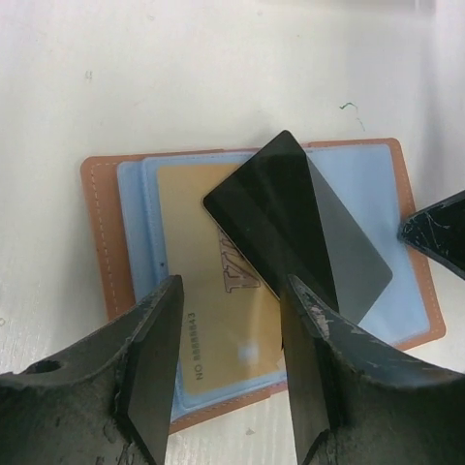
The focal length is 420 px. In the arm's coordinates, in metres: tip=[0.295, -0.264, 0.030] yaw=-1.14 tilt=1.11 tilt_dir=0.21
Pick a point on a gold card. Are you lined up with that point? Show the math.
Gold card: pixel (231, 329)
Where the gripper would land if lowered vertically: (217, 288)
Gap right in the image ≈ 0.006 m
Gap up in the image ≈ -0.016 m
Image right, in the arm's axes = (cos(yaw), sin(yaw)) = (cos(-1.14), sin(-1.14)) = (0.418, -0.909)
Image up, in the arm's axes = (-sin(yaw), cos(yaw)) = (0.909, 0.418)
Move = gap right · image right + gap up · image up = 0.006 · (0.418, -0.909) + (-0.016) · (0.909, 0.418) = (-0.012, -0.012) m
Target = tip + move = (0.295, -0.264) + (-0.012, -0.012) = (0.283, -0.276) m
Length of the move = √((-0.012)² + (-0.012)²) = 0.017 m
Lined up (within 0.02 m)? 0.017 < 0.02, so yes
